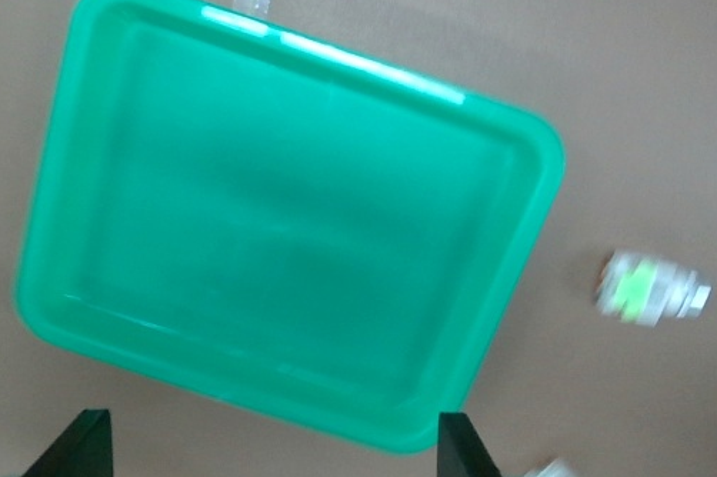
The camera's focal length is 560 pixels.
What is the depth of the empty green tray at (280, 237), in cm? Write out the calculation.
True span ≈ 33.5 cm
Edges: (45, 145), (509, 300)
Span in pixels = √((509 - 45)² + (300 - 145)²) = 489 px
Depth = focal length × true span / span in pixels = 560 × 33.5 / 489 = 38.4 cm
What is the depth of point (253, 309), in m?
0.430
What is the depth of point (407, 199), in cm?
40.0
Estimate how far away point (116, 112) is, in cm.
39.2
